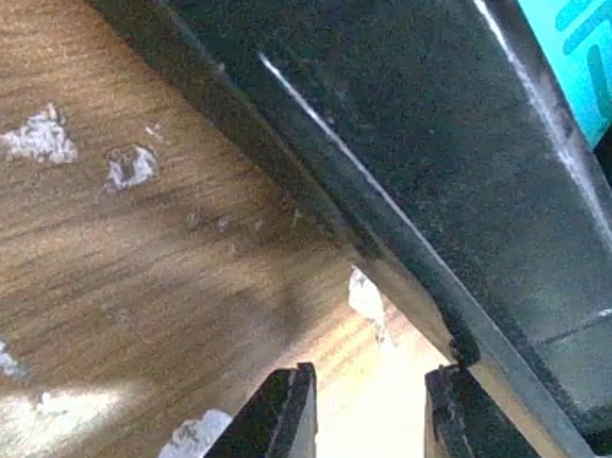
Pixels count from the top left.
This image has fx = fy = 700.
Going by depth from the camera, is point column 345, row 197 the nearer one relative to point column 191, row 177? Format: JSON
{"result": true}
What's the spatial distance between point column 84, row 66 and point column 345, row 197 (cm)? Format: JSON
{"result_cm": 3.5}
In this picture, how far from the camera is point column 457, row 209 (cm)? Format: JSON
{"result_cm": 7.2}
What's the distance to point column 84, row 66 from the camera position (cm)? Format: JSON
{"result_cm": 8.0}
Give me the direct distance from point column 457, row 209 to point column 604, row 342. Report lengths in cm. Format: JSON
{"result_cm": 3.5}
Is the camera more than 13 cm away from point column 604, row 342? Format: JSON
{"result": false}
